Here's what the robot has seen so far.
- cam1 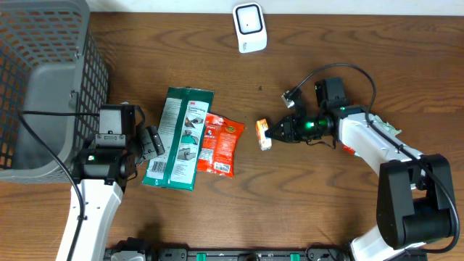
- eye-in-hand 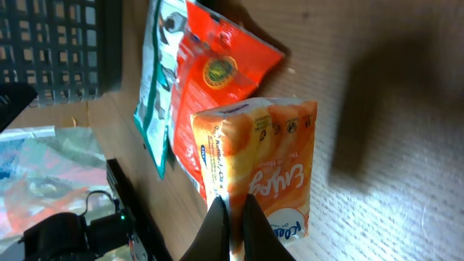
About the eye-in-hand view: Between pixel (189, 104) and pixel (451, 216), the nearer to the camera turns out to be pixel (451, 216).
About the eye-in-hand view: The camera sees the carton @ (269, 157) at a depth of 9.1cm.
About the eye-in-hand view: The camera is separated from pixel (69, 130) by 87.2cm.
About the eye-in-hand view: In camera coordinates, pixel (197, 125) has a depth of 8.8cm.
